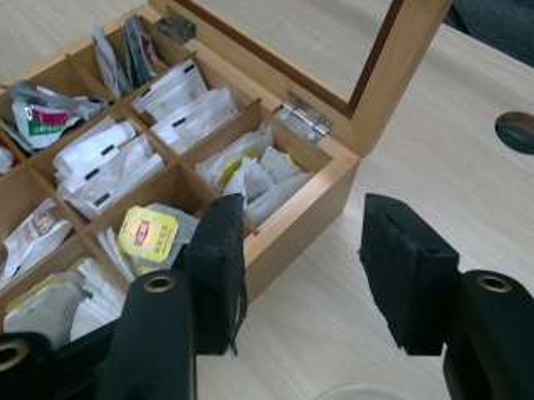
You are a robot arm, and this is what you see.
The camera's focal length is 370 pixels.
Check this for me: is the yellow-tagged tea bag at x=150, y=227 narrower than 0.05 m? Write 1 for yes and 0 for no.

1

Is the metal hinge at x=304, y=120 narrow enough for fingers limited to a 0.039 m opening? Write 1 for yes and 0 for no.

1

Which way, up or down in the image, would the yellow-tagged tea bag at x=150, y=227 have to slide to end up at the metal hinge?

Up

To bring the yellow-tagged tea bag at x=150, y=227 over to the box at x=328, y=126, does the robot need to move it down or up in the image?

Up

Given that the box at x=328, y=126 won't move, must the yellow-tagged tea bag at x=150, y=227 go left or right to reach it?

Right

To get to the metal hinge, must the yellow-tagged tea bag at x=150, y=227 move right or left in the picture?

Right

